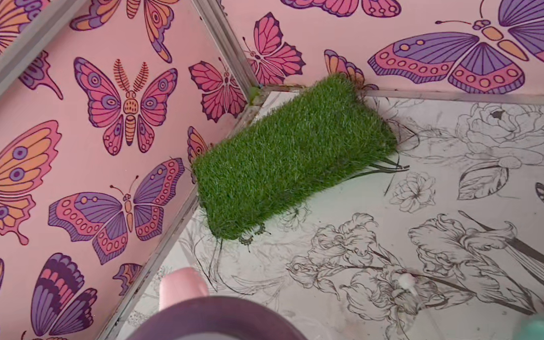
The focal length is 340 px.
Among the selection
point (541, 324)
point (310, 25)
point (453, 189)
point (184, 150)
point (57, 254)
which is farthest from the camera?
point (184, 150)

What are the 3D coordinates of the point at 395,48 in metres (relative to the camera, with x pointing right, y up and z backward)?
(0.196, 0.184, -0.619)

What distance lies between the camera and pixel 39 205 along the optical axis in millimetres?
510

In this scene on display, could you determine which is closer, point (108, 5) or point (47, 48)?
point (47, 48)

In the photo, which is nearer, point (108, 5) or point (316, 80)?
point (108, 5)

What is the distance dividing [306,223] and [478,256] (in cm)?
22.2

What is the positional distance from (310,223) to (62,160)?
42.8 cm

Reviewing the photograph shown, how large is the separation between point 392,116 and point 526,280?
295mm

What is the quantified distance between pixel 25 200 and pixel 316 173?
0.474 metres

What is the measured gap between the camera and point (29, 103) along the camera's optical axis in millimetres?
479

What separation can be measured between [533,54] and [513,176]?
0.163 meters

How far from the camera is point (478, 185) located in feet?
1.645

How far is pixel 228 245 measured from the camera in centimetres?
59.4

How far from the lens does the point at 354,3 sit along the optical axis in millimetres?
592

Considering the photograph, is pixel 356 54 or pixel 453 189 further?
pixel 356 54

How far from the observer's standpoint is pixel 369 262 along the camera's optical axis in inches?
19.32

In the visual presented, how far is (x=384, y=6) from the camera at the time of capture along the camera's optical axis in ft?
1.884

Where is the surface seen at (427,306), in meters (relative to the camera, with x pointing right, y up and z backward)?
(0.180, -0.153, -0.435)

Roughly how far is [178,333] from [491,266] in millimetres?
456

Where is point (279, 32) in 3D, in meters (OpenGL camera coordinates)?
(0.007, 0.254, -0.707)

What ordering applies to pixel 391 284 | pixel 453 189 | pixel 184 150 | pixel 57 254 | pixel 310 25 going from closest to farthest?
pixel 391 284
pixel 453 189
pixel 57 254
pixel 310 25
pixel 184 150

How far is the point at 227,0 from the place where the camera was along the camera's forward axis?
27.62 inches

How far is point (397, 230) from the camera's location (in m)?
0.504
